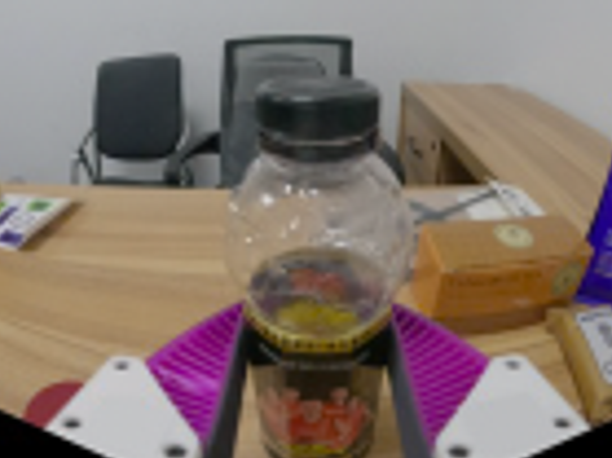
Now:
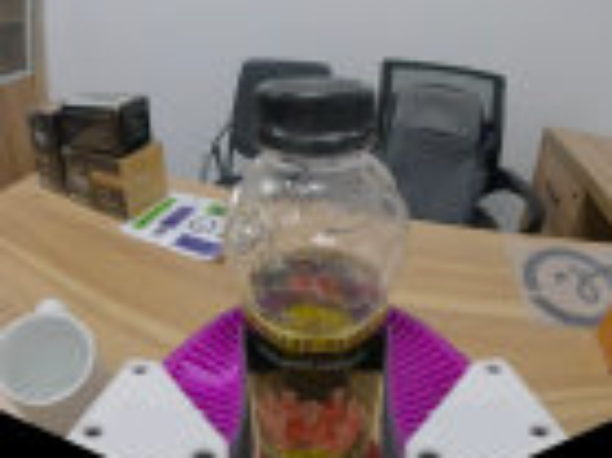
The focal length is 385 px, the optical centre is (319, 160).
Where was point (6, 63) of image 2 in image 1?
out of view
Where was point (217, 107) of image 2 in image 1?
[80, 114]
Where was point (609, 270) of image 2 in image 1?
[444, 215]
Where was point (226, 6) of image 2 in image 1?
[82, 12]
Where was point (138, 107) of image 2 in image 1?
out of view
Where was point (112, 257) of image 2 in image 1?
out of view
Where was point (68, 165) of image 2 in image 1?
out of view
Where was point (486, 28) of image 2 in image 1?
out of view
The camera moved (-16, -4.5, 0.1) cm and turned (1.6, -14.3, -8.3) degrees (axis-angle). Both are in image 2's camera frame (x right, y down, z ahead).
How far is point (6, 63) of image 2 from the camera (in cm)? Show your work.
In image 1: out of view, so can't triangulate
Depth by eye ≈ 175.8 cm
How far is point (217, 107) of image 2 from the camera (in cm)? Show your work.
In image 1: (80, 114)
Lens distortion: too large to triangulate
Depth by eye ≈ 180.2 cm
